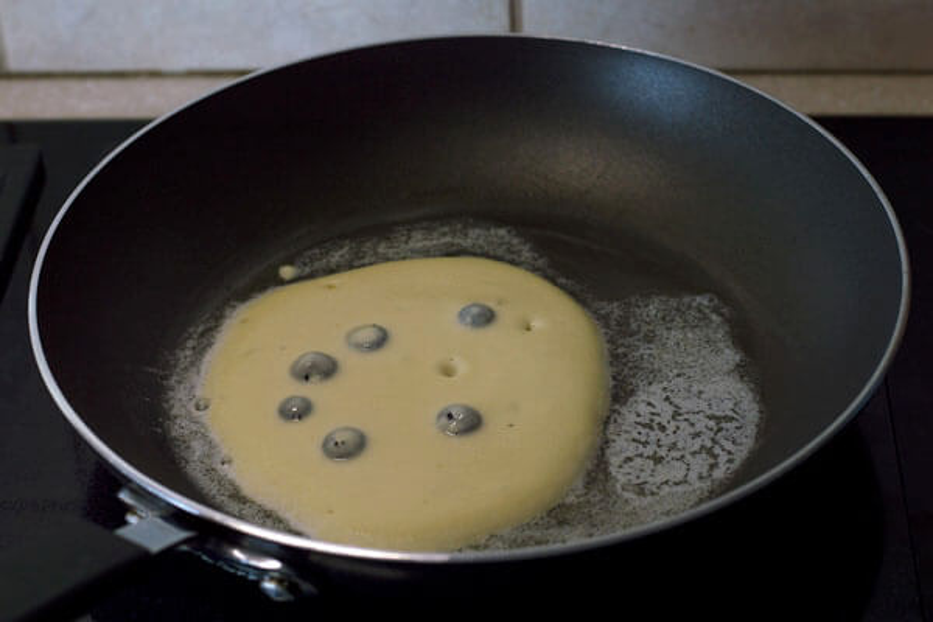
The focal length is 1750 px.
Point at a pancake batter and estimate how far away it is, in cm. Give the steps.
Pixel: (409, 401)
Endpoints: (207, 411), (605, 389)
Size in the image = sqrt((605 - 207)^2 + (411 - 389)^2) = 399 px
Actual size ≈ 12.2 cm
Distance from the camera = focal length * actual size / size in the image = 1750 * 12.2 / 399 = 53.5 cm
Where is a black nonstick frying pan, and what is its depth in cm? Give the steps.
Pixel: (475, 162)
Endpoints: (33, 305), (885, 199)
Size in the image = sqrt((885 - 33)^2 + (305 - 199)^2) = 859 px
Actual size ≈ 28.8 cm
Distance from the camera = focal length * actual size / size in the image = 1750 * 28.8 / 859 = 58.7 cm
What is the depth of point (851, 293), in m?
0.535
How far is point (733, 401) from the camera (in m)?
0.528
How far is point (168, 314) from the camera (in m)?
0.569
